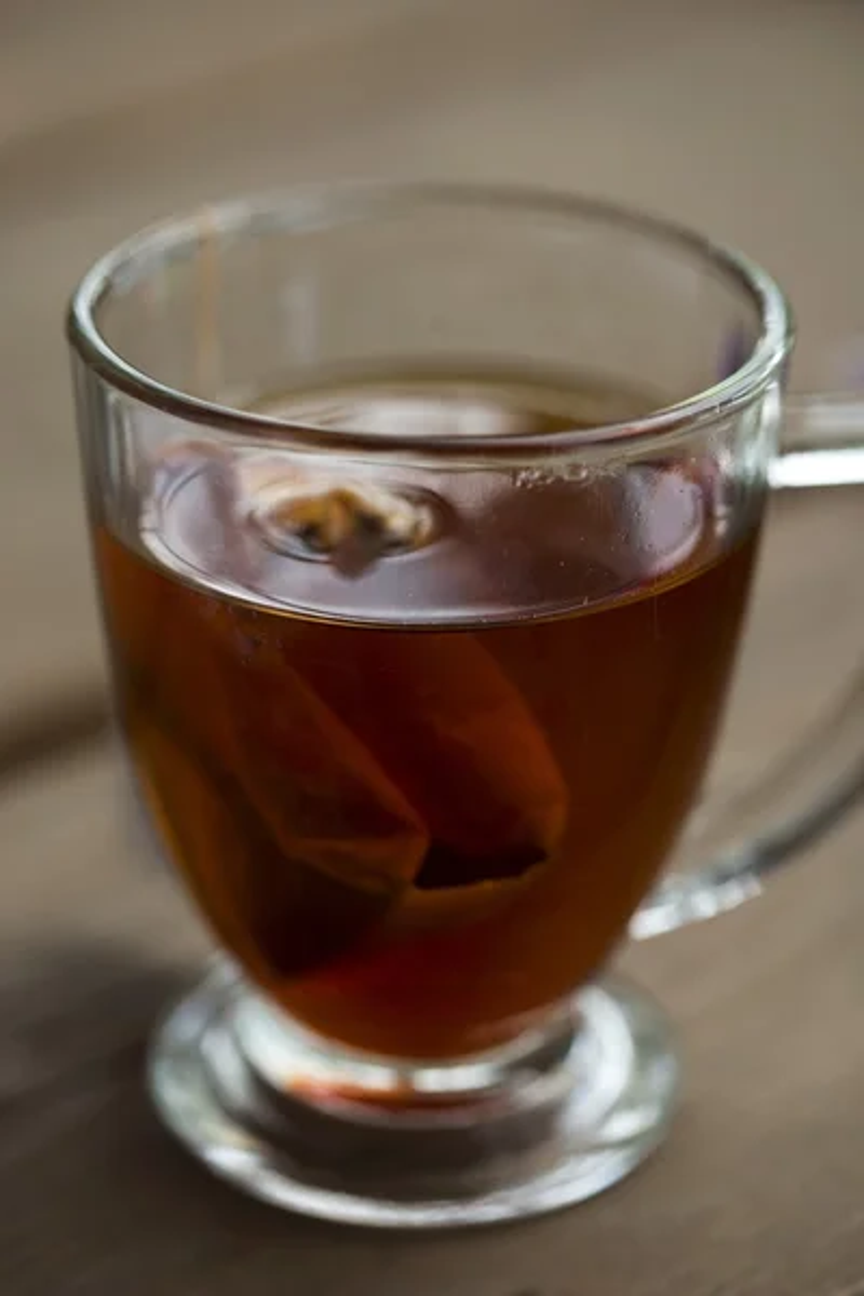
- the tea bag at column 253, row 770 camera depth (inches): 13.4
- the surface at column 467, row 225 z distance from camera (inches): 15.5
- the mug foot camera distance (inches): 14.6
- the surface at column 741, row 394 z distance from camera (inches): 13.2
- true distance the mug foot at column 413, row 1113 to the tea bag at column 253, row 770 (inches): 2.2
- distance from the surface at column 741, row 394 to the surface at column 150, row 452 (inches): 2.6
- the surface at column 150, row 452 observed depth (inches): 13.6
- the surface at column 610, row 230 camera distance (inches): 15.1
